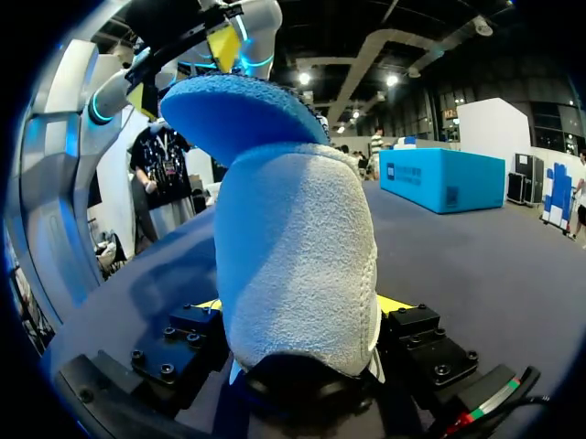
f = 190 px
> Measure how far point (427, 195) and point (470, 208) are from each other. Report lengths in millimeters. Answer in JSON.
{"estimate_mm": 127}
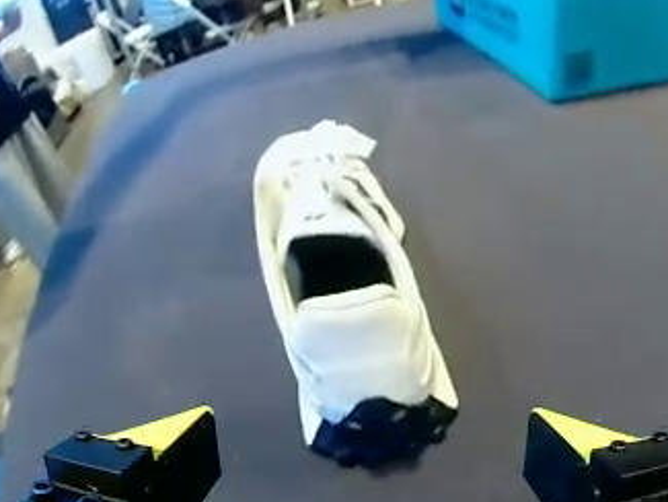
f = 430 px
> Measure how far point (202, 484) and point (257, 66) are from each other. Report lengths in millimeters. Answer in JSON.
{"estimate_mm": 730}
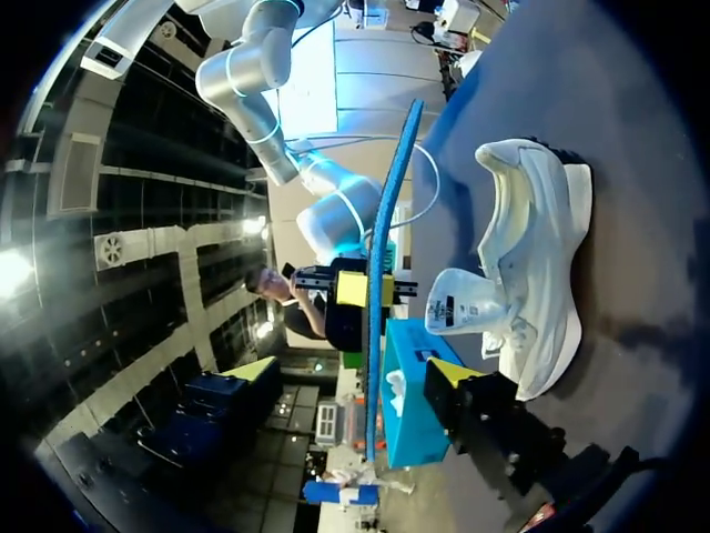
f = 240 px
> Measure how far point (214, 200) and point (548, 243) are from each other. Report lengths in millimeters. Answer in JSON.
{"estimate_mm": 5771}
